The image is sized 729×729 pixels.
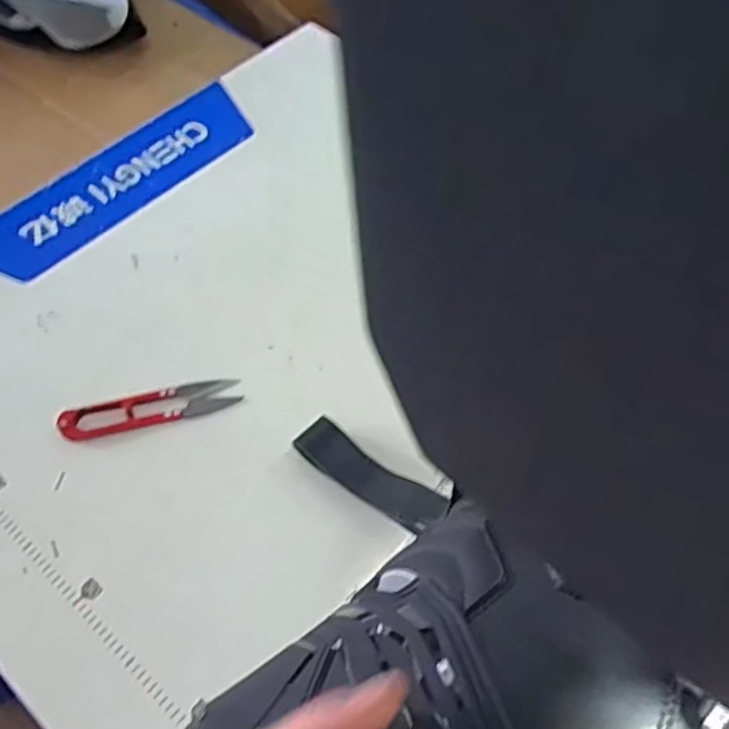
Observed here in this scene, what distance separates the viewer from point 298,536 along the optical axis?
48.1 centimetres

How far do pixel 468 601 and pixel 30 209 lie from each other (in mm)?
495

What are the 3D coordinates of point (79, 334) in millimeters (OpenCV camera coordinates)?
(-209, -20, 534)

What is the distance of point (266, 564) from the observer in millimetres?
477

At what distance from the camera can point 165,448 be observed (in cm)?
47.9

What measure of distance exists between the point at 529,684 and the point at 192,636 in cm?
31.3

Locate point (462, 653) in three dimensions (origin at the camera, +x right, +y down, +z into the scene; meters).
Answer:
(0.029, 0.087, 0.212)

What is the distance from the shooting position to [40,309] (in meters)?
0.529

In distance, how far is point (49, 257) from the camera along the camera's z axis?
1.862ft

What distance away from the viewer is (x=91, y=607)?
1.364 ft

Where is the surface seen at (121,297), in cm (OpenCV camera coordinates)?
(-18.3, -4.8, 55.5)

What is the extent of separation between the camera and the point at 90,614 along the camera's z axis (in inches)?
16.37

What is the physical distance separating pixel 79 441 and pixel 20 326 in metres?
0.104

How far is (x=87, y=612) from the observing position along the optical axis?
0.415 meters

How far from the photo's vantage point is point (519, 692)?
0.203 metres
